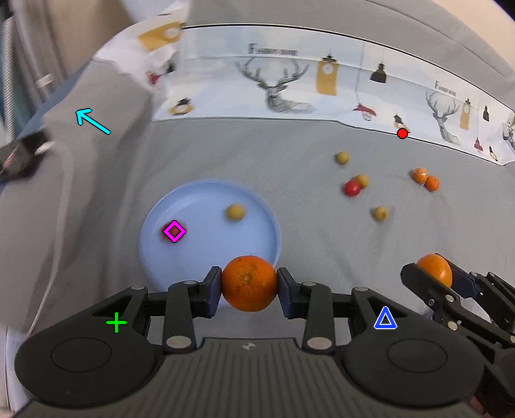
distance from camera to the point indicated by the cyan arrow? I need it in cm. Approximately 25.9 centimetres
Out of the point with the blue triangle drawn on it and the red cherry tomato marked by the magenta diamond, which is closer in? The point with the blue triangle drawn on it
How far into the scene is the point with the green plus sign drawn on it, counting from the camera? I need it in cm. Approximately 6.3 centimetres
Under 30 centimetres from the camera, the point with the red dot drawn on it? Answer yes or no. No
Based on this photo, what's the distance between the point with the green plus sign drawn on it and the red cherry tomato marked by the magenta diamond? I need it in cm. Approximately 27.0 centimetres
